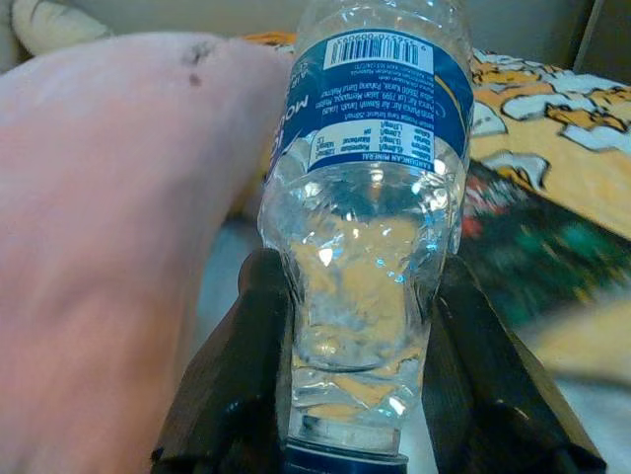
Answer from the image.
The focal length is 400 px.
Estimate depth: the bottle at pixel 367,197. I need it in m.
~0.091 meters
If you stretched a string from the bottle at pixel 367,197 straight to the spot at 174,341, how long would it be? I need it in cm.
~12.3 centimeters
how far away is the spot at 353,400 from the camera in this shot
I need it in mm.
~94 millimeters
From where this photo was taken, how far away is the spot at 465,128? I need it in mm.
~108 millimeters
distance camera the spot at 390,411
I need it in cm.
~9.4 centimeters
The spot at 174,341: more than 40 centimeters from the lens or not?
no
